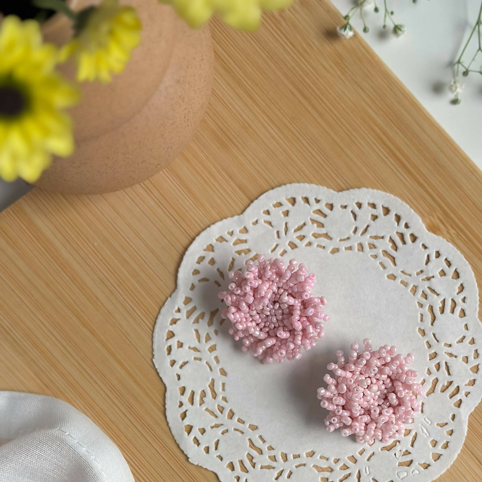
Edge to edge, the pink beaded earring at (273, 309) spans 3.4 cm.
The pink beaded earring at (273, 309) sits 31.4 cm from the camera.
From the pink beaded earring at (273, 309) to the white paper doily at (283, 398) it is 3.2 cm.
